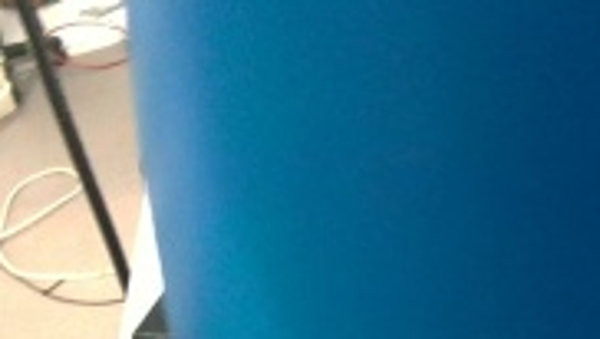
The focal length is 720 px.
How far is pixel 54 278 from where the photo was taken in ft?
5.207

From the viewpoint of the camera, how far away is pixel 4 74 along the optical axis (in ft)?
8.198

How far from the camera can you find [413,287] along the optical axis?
45 mm

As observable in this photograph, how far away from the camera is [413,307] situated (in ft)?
0.148
